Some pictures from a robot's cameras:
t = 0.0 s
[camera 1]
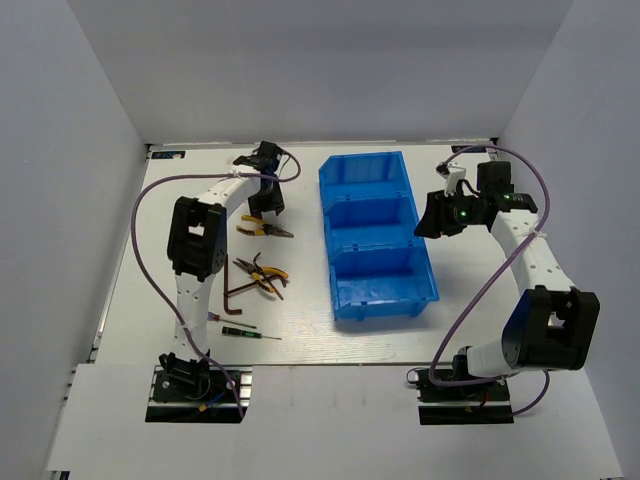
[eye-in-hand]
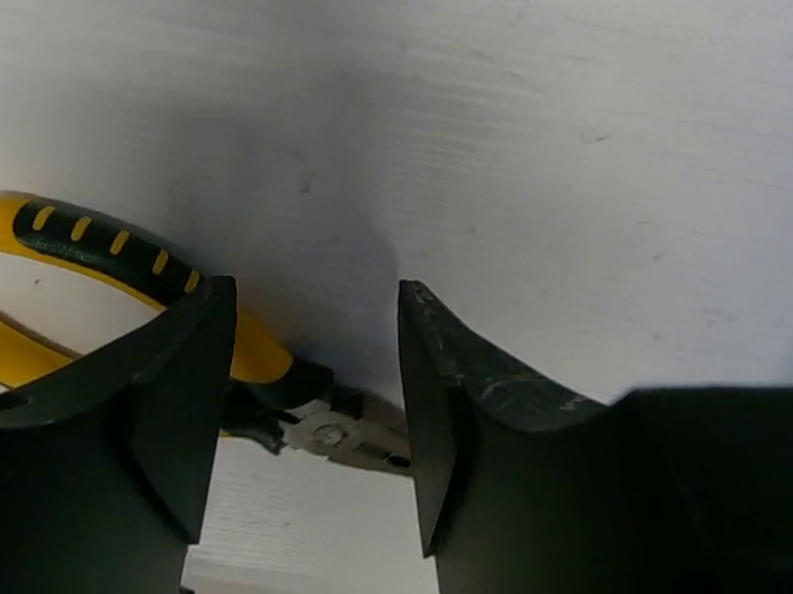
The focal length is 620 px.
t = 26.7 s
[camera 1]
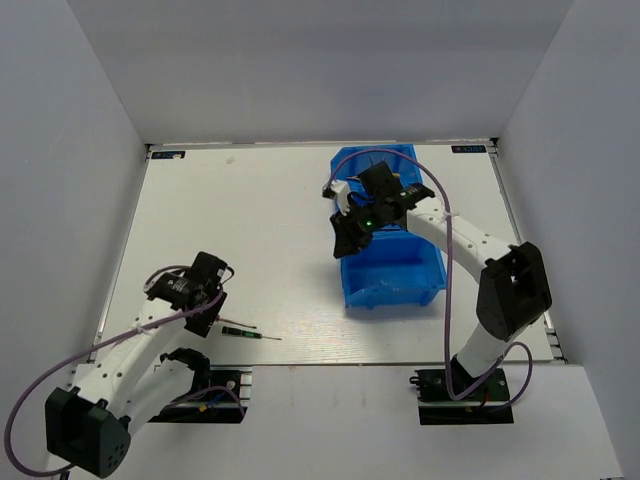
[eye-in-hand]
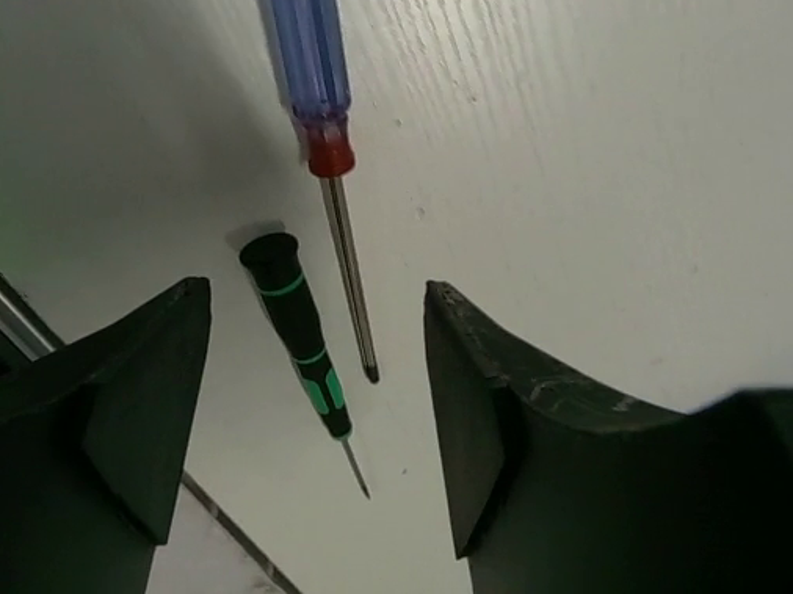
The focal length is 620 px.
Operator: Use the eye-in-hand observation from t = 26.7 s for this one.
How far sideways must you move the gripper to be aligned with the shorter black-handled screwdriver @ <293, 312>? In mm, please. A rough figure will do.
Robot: left by 9mm
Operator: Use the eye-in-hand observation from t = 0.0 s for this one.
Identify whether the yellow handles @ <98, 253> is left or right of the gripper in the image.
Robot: left
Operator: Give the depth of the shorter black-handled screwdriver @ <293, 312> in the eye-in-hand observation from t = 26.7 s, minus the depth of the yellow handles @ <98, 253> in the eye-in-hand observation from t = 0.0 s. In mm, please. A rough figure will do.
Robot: 66mm
